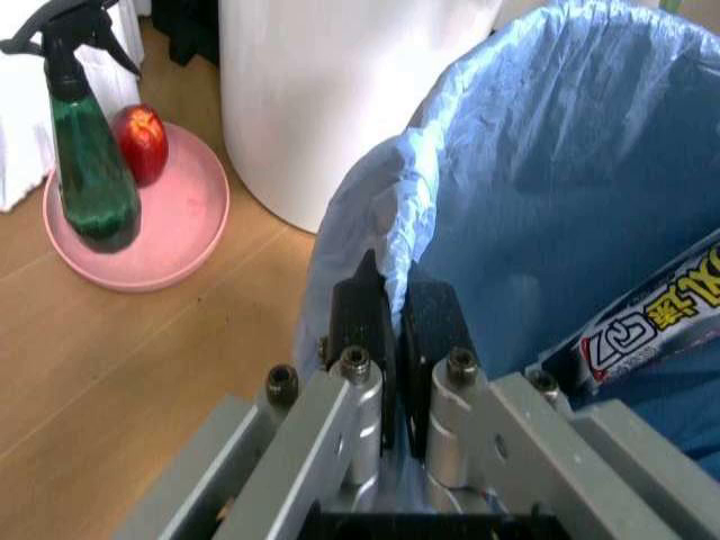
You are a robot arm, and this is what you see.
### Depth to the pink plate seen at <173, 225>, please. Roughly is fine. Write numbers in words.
Fifty centimetres.

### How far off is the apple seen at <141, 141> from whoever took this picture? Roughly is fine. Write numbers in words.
Forty-six centimetres.

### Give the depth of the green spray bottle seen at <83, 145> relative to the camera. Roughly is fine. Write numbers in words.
Thirty-eight centimetres.

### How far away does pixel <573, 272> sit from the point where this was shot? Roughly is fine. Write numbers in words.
Twenty-one centimetres.

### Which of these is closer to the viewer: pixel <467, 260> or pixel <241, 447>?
Pixel <241, 447>.

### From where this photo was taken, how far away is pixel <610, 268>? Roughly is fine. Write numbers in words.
Twenty centimetres.

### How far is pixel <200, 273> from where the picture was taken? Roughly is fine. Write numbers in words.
Forty-nine centimetres.

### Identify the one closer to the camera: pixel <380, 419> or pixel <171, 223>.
Pixel <380, 419>.

